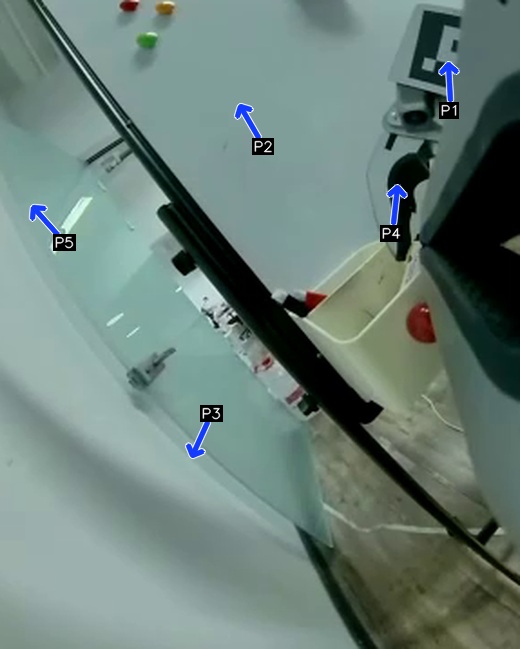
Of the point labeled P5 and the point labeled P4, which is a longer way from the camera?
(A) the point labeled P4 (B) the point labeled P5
B
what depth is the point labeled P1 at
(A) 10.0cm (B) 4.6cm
A
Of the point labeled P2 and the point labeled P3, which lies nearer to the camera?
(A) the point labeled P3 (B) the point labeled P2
B
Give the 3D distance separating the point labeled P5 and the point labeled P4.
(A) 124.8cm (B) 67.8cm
A
